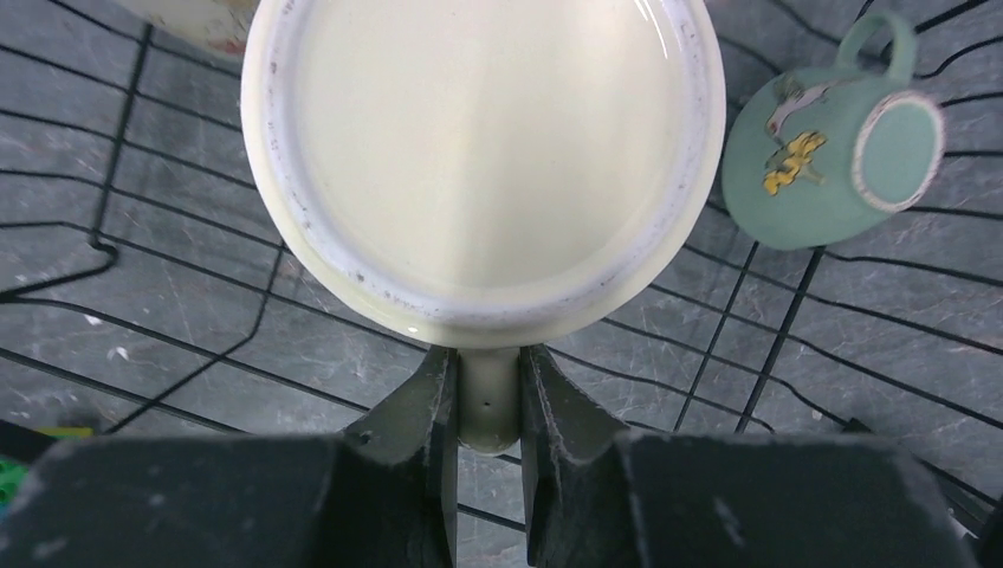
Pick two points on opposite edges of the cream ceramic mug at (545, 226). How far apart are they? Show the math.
Real size ≈ 8.6 cm
Edges: (278, 226), (692, 226)
Size in pixels = 692 - 278 = 414 px
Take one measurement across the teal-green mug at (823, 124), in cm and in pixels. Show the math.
Real size ≈ 8.6 cm
Edges: (787, 72), (888, 217)
Size in pixels = sqrt((888 - 787)^2 + (217 - 72)^2) = 177 px
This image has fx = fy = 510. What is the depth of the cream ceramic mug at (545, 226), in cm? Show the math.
Depth = focal length * real size / size in pixels = 510 * 8.6 / 414 = 10.6 cm
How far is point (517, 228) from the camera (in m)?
0.107
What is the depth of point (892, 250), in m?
0.314
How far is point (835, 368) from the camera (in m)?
0.323
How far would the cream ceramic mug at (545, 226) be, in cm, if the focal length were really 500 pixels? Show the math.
Depth = focal length * real size / size in pixels = 500 * 8.6 / 414 = 10.4 cm
